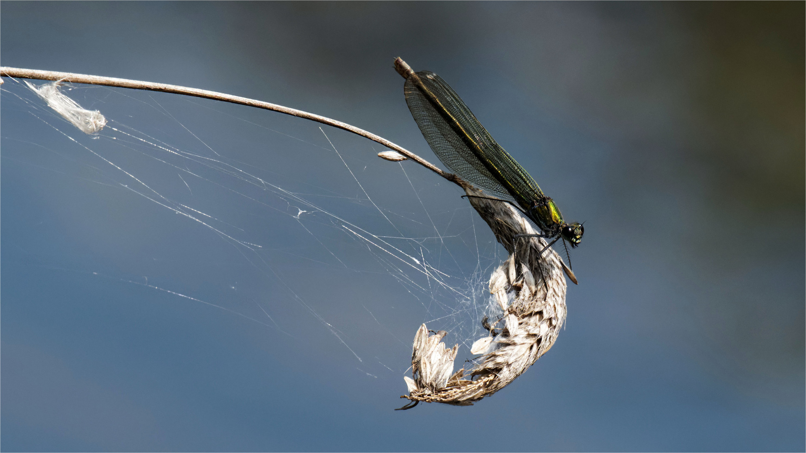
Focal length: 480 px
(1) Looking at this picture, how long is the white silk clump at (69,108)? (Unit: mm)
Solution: 15 mm
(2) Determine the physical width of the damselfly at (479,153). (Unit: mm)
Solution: 9 mm
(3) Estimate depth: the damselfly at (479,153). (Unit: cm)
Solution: 8.7 cm
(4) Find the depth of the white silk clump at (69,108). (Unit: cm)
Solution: 8.3 cm
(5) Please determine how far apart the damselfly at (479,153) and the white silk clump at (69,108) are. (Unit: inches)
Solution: 2.8 in
